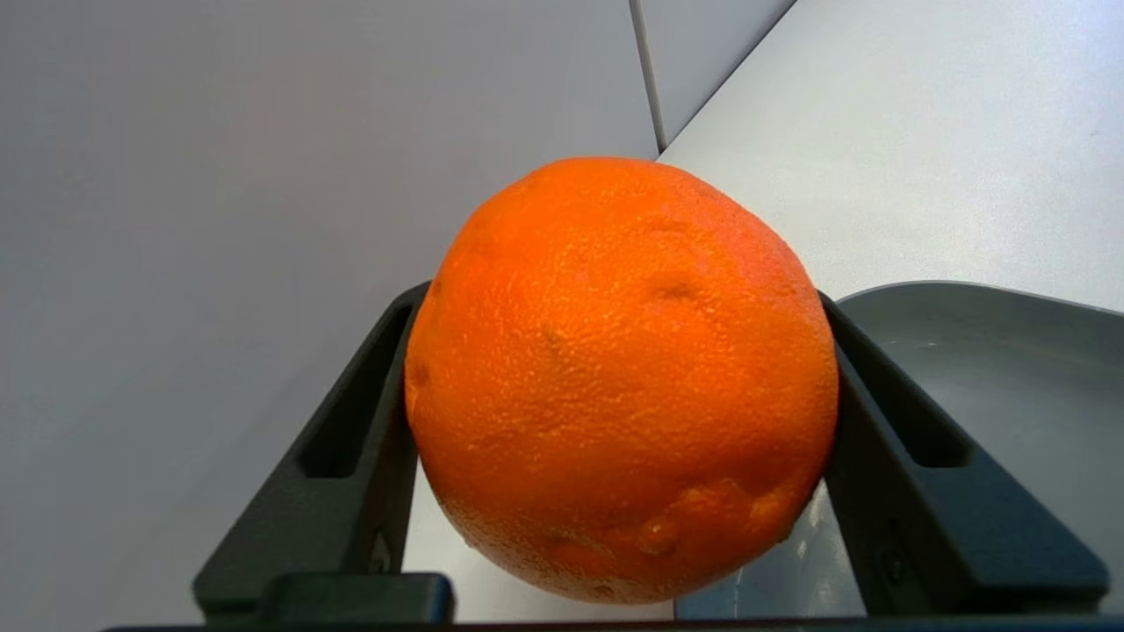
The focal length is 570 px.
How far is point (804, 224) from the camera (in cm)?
21.6
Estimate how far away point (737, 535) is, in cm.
7.4
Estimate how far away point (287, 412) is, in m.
0.169
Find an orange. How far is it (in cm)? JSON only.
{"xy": [622, 383], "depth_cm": 6.7}
